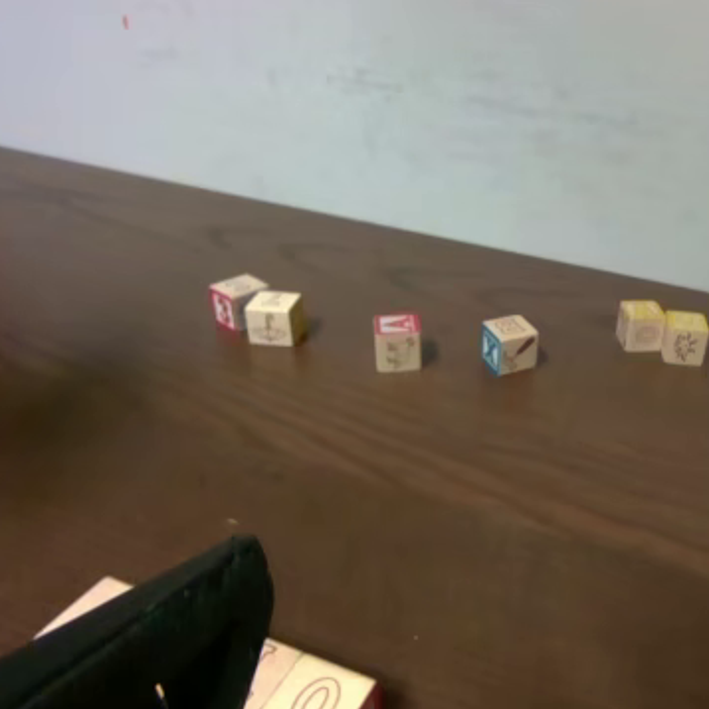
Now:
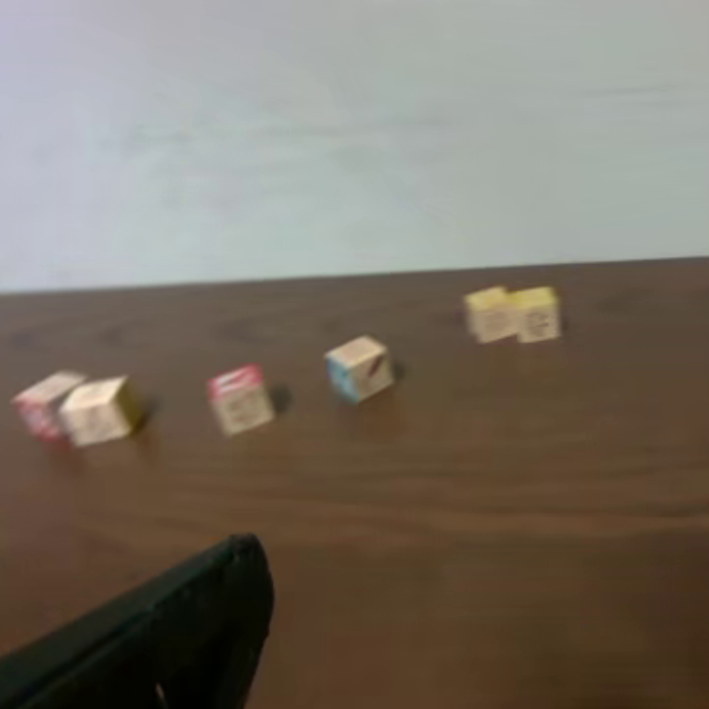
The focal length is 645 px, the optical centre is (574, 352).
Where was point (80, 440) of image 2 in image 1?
[252, 338]
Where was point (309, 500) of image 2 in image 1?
[441, 454]
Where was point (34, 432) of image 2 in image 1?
[218, 320]
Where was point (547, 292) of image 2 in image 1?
[701, 319]
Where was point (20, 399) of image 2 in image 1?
[214, 288]
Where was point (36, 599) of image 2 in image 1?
[196, 470]
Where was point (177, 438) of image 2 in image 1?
[332, 361]
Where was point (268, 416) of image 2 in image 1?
[416, 365]
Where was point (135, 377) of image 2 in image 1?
[307, 295]
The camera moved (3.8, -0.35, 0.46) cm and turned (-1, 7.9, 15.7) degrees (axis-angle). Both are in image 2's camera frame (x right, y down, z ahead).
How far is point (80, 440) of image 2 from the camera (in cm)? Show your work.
Match in image 1: (252, 338)
Lens distortion: too large to triangulate
Depth ≈ 41.0 cm
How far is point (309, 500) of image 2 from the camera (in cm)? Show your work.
Match in image 1: (441, 454)
Lens distortion: small
Without the rotation = (441, 454) rotated by (1, -7.9, -15.7) degrees = (379, 492)
Shift in x = 379 - 309 = 70 px
Pixels from centre = 379 - 574 = -195 px
Depth = (focal length · move right - pixels from centre · move ahead) / shift = (645 · 3.8 - (-195) · 0.46) / 70 = (2451 - (-89.7)) / 70 = 2540.7 / 70 = 36.3 cm
